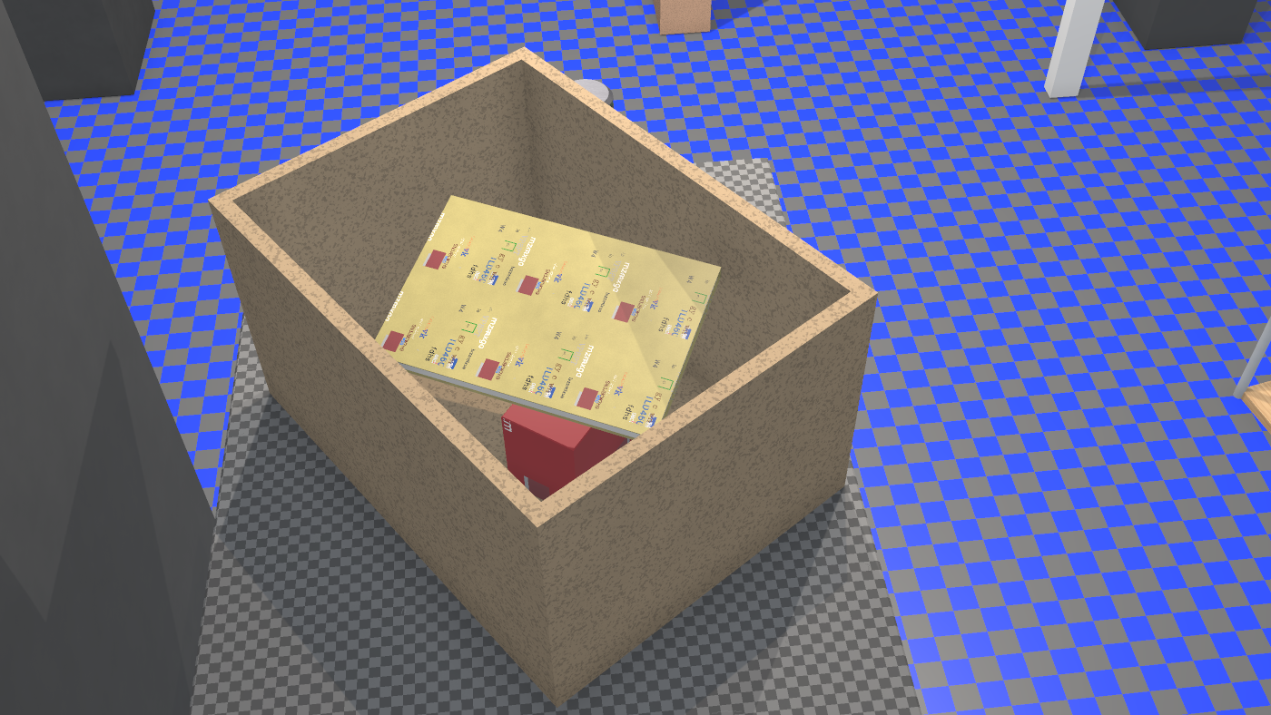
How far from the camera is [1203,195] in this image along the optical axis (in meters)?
2.66

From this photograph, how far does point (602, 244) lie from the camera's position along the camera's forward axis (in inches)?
39.94

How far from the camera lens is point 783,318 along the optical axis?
1.00 meters

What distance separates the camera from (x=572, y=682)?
0.94 meters

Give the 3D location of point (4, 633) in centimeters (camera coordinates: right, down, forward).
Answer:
(-50.4, 22.1, 105.7)

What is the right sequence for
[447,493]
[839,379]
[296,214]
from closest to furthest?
[447,493], [839,379], [296,214]

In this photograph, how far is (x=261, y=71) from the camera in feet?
9.78

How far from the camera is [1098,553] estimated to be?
2.07m

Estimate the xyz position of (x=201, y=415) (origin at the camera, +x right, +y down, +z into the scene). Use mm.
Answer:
(-751, 100, 2288)

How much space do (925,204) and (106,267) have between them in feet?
5.61

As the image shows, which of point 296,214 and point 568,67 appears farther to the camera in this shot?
point 568,67

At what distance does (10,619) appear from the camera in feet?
3.52

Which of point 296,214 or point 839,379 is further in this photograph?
point 296,214

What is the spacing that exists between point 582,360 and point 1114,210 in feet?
6.43

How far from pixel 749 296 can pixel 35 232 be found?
65.6 centimetres

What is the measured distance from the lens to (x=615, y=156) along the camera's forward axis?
3.520 ft

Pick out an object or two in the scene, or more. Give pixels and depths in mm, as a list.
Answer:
- book (550, 317): 983 mm

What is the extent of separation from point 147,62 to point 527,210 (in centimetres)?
211.8
